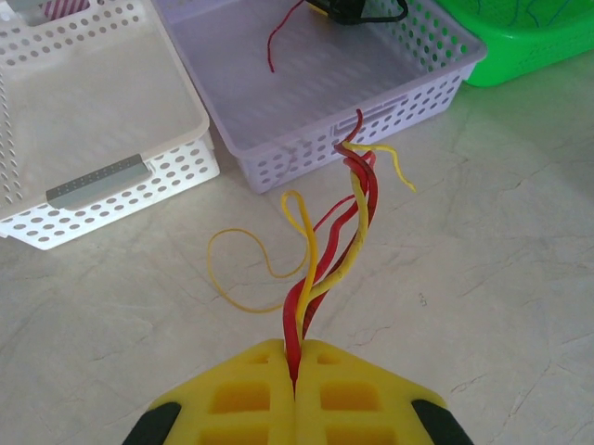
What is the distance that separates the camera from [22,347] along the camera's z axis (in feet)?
1.040

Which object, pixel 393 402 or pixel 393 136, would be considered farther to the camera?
pixel 393 136

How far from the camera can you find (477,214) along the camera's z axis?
34.6cm

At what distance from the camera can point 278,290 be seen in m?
0.325

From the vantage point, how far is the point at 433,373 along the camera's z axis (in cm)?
28.8

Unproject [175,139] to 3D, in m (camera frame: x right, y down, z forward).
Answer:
(-0.096, -0.070, 0.301)

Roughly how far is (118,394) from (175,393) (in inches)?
11.04

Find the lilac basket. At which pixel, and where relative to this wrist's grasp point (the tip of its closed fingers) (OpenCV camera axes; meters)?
(418,88), offset (0.110, -0.154, 0.226)

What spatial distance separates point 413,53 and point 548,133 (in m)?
0.170

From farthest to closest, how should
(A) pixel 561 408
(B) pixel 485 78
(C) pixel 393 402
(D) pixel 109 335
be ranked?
(B) pixel 485 78, (D) pixel 109 335, (A) pixel 561 408, (C) pixel 393 402

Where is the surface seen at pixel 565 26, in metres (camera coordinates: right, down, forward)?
(0.243, -0.176, 0.321)

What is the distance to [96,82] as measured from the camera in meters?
0.451

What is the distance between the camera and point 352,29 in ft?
1.530

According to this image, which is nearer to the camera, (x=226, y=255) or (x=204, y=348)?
(x=204, y=348)

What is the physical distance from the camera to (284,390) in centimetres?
6.7

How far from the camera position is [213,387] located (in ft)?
0.225

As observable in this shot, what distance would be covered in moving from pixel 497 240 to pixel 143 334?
33.0 cm

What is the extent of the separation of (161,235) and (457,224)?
0.285 metres
